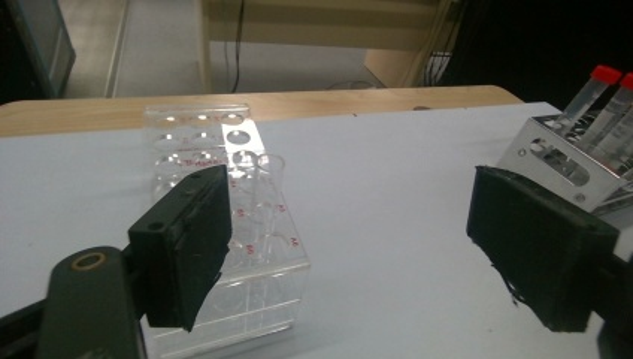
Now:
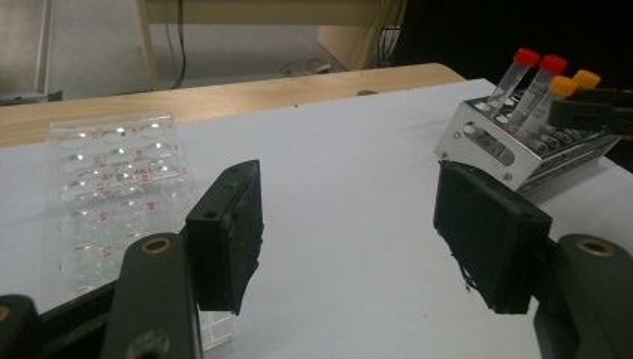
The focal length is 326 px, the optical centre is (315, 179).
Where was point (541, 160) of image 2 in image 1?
[622, 181]
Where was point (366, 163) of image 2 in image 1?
[424, 174]
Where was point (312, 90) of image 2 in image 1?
[368, 103]
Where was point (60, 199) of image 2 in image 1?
[151, 175]
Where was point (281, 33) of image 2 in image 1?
[329, 55]
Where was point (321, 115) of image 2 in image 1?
[379, 125]
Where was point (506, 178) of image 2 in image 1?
[578, 199]
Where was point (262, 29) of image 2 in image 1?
[310, 51]
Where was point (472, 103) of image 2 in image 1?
[541, 120]
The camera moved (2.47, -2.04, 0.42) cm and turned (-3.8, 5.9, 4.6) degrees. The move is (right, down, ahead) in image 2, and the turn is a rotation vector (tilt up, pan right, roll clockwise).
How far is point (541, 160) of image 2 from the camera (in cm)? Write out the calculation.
In image 1: (622, 181)
Lens distortion: small
With the camera's turn undone = (622, 181) rotated by (3.8, -5.9, -4.6) degrees = (564, 139)
Parallax in x = 564 - 541 = 23 px
Pixels from centre = 564 - 315 = 249 px
Depth = (focal length · move right - pixels from centre · move ahead) / parallax = (326 · 2.47 - 249 · 0.42) / 23 = (805.22 - 104.58) / 23 = 700.64 / 23 = 30.5 cm
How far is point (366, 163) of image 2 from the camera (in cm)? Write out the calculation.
In image 1: (424, 174)
Lens distortion: small
With the camera's turn undone = (424, 174) rotated by (3.8, -5.9, -4.6) degrees = (387, 146)
Parallax in x = 387 - 366 = 21 px
Pixels from centre = 387 - 315 = 72 px
Depth = (focal length · move right - pixels from centre · move ahead) / parallax = (326 · 2.47 - 72 · 0.42) / 21 = (805.22 - 30.24) / 21 = 774.98 / 21 = 36.9 cm
